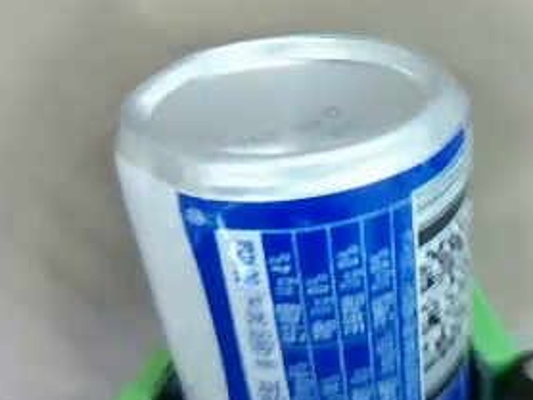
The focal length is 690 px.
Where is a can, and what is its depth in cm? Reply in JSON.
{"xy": [294, 167], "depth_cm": 8.3}
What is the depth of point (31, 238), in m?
0.129
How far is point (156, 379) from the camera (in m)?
0.115
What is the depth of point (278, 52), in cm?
11.6
